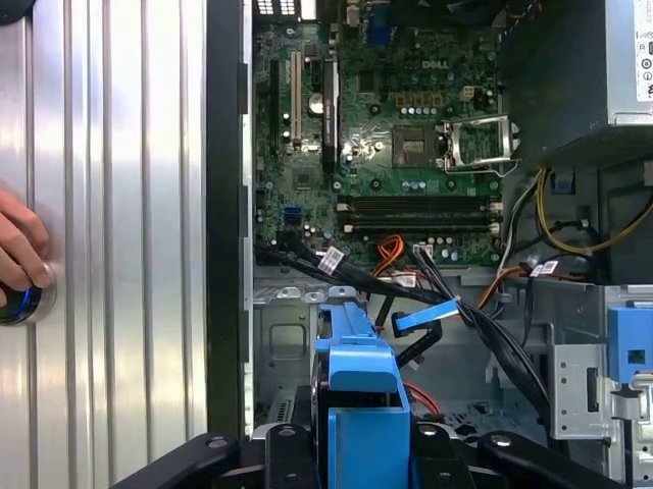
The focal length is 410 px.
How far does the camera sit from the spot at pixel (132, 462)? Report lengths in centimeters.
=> 40.8 centimeters
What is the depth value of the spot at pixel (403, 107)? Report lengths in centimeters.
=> 40.0 centimeters
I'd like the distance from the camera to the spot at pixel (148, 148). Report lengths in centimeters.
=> 41.4 centimeters
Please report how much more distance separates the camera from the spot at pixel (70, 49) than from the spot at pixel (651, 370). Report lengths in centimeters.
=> 16.6 centimeters
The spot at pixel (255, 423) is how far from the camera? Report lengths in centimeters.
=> 36.5 centimeters
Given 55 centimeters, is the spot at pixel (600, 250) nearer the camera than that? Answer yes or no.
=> Yes
